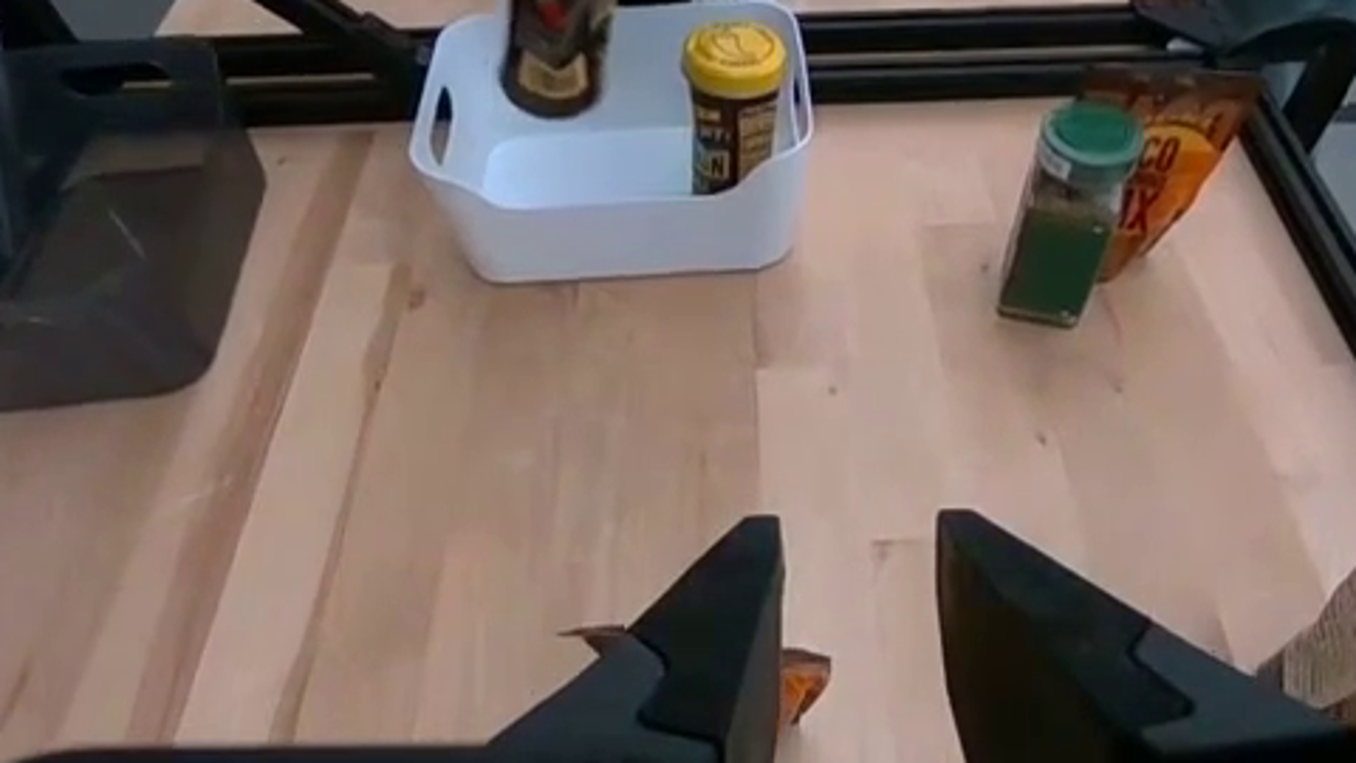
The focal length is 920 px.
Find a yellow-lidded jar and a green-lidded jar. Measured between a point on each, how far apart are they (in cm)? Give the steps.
Yellow-lidded jar: at (738, 57), depth ≈ 42.9 cm
Green-lidded jar: at (1089, 142), depth ≈ 39.7 cm
Gap across the image ≈ 16.1 cm
Depth gap = 42.9 - 39.7 = 3.2 cm
Straight-line distance = √(gap across the image² + depth gap²) = √(16.1² + 3.2²) = 16.4 cm
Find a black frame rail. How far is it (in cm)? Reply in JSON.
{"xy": [337, 72], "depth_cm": 58.9}
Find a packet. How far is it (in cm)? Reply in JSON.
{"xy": [1190, 105], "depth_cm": 41.3}
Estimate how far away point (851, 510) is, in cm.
41.1
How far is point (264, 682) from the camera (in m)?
0.368
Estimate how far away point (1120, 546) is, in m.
0.399
